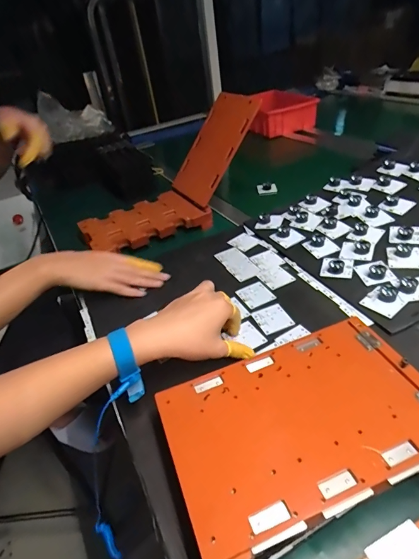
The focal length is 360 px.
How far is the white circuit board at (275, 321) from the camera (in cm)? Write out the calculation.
Edge pixels: (251, 315), (295, 324)
True size ~ 6.2 cm
Size in the image = sqrt((295 - 251)**2 + (324 - 315)**2) = 45 px
Depth = focal length * true size / size in the image = 360 * 6.2 / 45 = 49.6 cm
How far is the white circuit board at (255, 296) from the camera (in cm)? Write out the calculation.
Edge pixels: (235, 291), (276, 298)
True size ~ 6.2 cm
Size in the image = sqrt((276 - 235)**2 + (298 - 291)**2) = 42 px
Depth = focal length * true size / size in the image = 360 * 6.2 / 42 = 53.1 cm
